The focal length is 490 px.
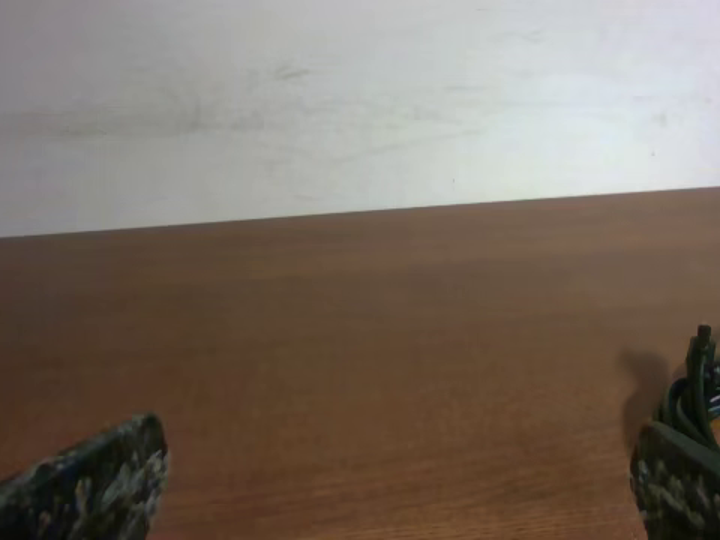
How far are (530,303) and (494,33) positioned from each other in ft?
1.025

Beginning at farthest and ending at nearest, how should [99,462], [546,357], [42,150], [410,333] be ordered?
[42,150]
[410,333]
[546,357]
[99,462]

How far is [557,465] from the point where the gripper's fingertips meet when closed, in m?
0.229

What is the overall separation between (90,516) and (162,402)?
0.304 m

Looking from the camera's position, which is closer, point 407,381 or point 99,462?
point 99,462

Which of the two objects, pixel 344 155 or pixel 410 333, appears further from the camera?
pixel 344 155

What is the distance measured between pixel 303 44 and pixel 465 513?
483 millimetres

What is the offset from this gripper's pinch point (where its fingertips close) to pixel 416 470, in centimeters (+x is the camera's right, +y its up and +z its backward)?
(2.5, -8.6, -19.3)

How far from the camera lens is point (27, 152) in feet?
1.935

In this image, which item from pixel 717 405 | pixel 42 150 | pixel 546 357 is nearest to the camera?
pixel 717 405

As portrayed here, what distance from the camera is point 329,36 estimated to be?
53.3 cm

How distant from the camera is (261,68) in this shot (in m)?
0.548

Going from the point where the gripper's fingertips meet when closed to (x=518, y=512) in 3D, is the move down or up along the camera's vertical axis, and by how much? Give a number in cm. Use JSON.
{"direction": "down", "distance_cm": 9.8}

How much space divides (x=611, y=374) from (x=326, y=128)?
408 mm

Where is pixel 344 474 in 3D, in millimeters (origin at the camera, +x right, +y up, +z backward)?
(-9, -122, -291)

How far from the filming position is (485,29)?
1.733ft

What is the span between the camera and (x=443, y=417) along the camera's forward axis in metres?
0.320

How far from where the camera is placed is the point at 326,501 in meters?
0.276

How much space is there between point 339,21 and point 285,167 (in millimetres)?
175

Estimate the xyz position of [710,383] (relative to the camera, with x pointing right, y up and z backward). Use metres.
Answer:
(0.228, -0.074, -0.294)

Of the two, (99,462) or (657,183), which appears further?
(657,183)

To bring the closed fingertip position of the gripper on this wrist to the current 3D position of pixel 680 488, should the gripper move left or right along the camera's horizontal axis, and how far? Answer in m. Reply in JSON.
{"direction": "right", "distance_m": 0.045}

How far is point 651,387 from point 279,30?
1.613 ft

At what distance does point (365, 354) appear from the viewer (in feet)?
1.265

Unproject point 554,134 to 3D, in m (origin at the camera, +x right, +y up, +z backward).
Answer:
(0.242, 0.169, -0.584)

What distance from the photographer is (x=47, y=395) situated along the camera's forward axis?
378 mm

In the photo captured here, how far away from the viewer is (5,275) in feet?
1.815
